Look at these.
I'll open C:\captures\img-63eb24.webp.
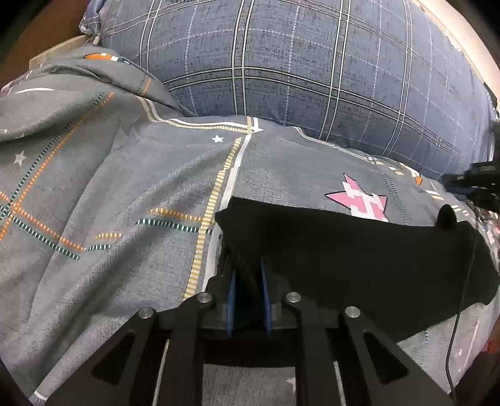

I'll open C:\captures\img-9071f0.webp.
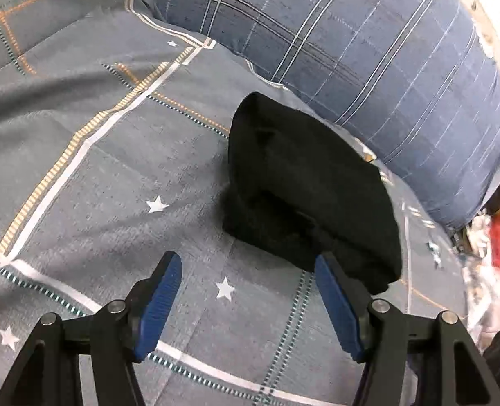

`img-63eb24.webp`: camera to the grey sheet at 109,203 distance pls 141 mm
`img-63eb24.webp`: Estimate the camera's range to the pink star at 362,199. 196 mm
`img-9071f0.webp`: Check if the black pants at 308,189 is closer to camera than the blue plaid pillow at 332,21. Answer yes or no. Yes
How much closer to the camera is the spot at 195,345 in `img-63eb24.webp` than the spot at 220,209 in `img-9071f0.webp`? 150 mm
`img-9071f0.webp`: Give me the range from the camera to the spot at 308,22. 326 mm
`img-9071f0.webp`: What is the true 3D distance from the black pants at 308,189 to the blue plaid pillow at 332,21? 338 mm
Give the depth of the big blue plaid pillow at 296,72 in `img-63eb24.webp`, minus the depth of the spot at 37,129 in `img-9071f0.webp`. 96 mm
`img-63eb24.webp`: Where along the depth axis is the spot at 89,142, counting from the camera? 148 mm
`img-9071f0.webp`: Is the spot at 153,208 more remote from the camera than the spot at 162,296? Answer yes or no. Yes
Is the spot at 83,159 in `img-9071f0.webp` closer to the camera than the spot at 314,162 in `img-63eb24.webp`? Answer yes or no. Yes
